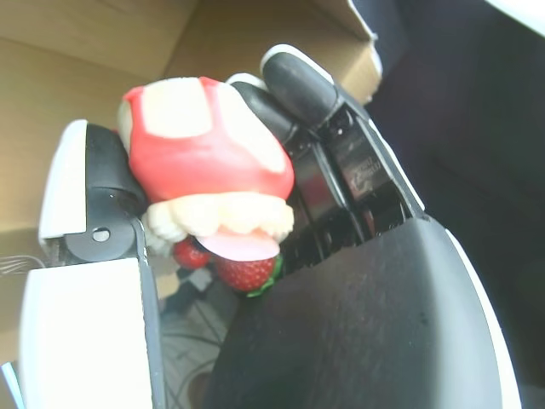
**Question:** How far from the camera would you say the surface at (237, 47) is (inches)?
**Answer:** ~9.3 inches.

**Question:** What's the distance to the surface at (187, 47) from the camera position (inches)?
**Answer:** ~10.4 inches.

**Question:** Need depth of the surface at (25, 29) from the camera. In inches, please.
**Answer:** ~7.5 inches.

